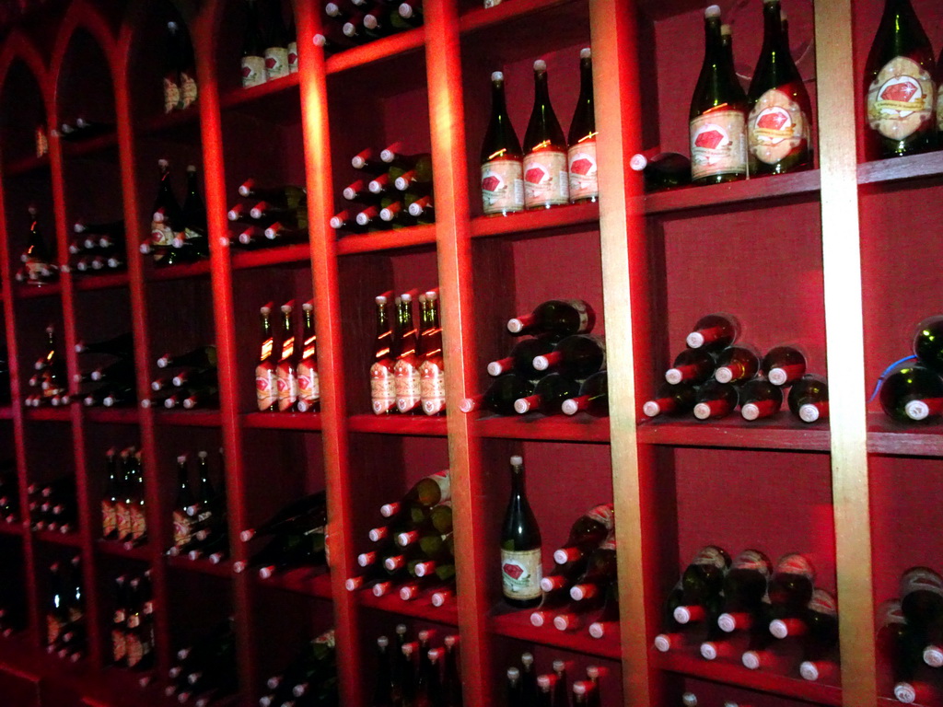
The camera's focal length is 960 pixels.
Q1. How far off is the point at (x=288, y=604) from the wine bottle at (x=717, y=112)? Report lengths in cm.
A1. 150.8

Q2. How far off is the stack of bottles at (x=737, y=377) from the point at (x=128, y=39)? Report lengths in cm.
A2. 162.5

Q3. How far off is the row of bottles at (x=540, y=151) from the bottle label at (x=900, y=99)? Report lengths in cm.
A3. 61.6

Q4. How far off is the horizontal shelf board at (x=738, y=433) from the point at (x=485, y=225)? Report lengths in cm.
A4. 60.0

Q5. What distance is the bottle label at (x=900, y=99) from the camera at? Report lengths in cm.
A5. 147.5

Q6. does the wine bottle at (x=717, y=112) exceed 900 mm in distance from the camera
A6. yep

